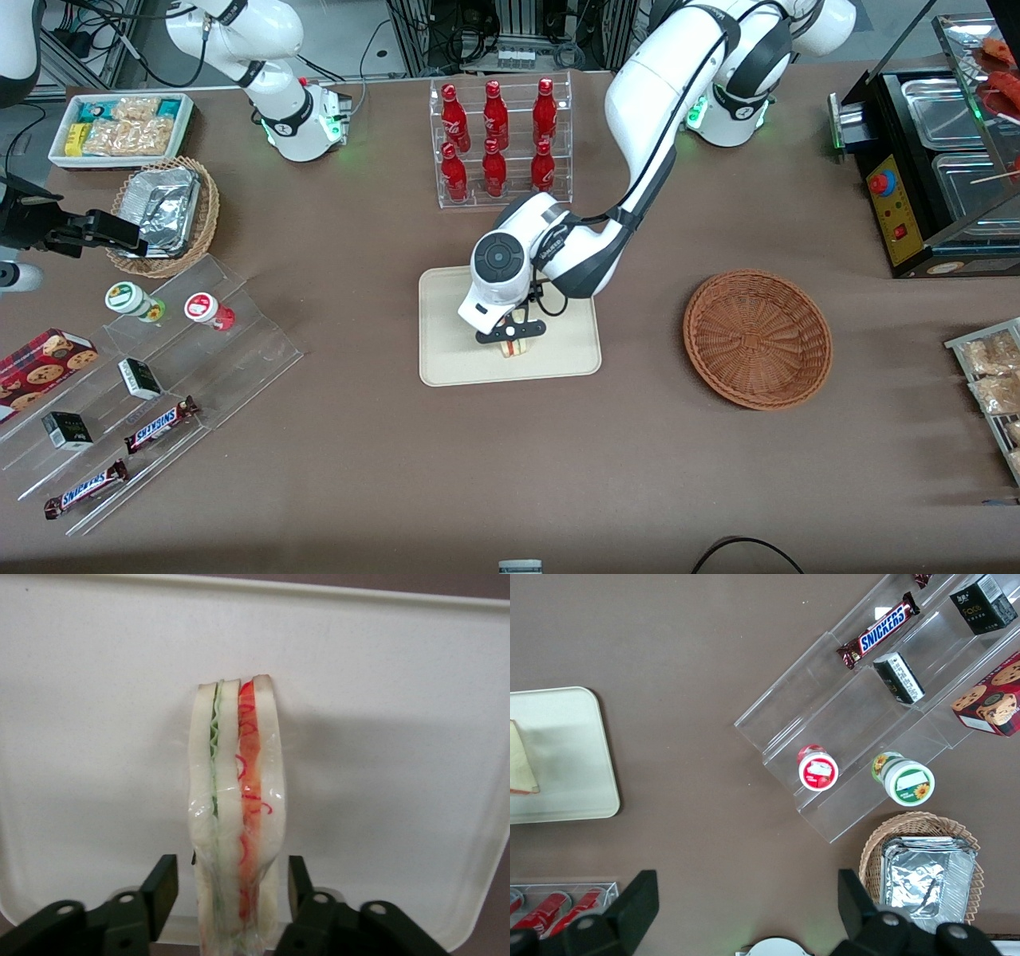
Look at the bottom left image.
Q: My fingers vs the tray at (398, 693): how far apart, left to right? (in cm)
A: 10.3cm right, more or less.
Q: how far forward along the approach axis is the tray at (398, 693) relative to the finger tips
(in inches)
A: Around 1.9in to go.
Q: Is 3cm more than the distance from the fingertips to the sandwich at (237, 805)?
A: no
